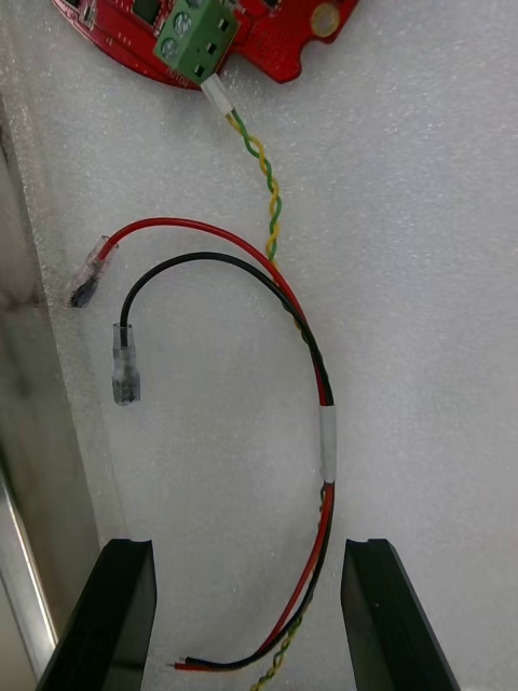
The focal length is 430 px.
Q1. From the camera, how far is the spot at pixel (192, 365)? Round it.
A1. 0.12 metres

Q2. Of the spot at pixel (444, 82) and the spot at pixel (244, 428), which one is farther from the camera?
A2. the spot at pixel (244, 428)

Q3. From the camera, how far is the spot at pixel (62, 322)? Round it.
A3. 0.12 metres

